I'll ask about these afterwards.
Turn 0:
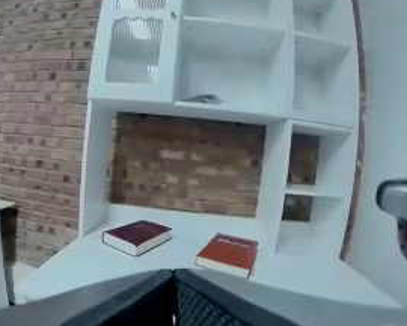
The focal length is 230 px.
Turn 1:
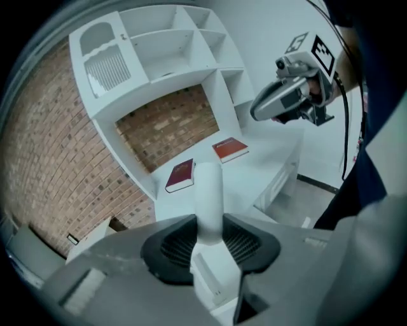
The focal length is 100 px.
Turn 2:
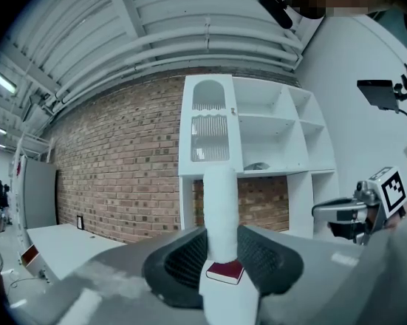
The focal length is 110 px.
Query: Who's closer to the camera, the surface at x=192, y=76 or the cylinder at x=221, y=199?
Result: The cylinder at x=221, y=199
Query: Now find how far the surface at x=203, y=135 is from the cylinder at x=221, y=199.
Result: 47.7 cm
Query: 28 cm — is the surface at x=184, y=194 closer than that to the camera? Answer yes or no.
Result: No
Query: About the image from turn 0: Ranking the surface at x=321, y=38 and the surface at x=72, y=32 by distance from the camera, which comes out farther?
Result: The surface at x=72, y=32
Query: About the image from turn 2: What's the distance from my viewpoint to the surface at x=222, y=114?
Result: 54.7 cm
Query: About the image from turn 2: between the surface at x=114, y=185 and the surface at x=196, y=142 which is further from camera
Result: The surface at x=114, y=185
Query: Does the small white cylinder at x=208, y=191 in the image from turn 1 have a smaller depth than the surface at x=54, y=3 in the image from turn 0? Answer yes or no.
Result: Yes
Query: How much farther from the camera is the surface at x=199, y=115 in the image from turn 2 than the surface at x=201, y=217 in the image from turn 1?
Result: 46.1 cm
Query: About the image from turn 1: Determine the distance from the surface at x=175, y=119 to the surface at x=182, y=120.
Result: 5.1 cm
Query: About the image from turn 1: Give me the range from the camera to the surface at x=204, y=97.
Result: 73.2 cm
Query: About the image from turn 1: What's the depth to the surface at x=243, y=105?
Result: 72.6 cm
